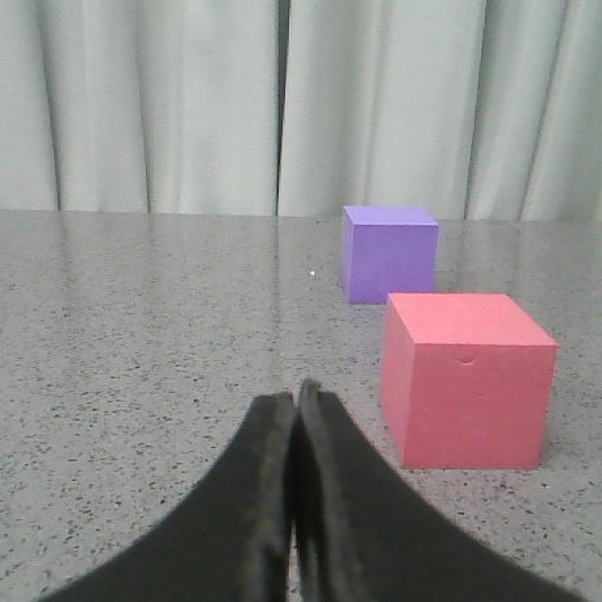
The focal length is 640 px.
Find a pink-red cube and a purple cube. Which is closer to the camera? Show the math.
Pink-red cube: pixel (469, 362), depth ~ 26.4 cm
Purple cube: pixel (388, 239), depth ~ 45.2 cm
Comparison: 26.4 < 45.2
Closer to the camera: pink-red cube
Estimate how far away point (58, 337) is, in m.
0.403
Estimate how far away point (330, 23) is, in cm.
66.3
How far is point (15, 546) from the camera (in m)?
0.234
